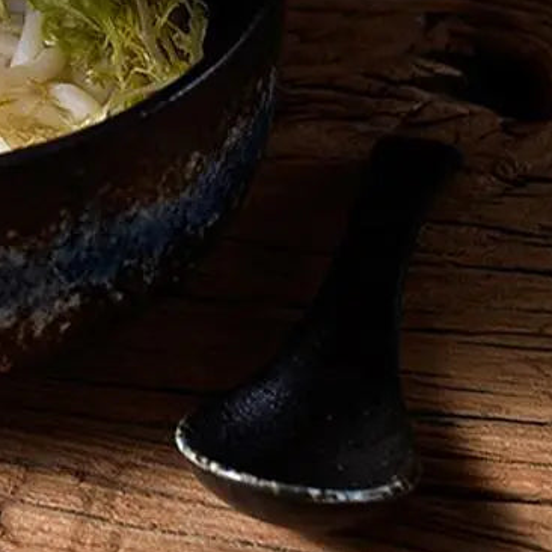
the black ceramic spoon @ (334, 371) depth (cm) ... 62.6
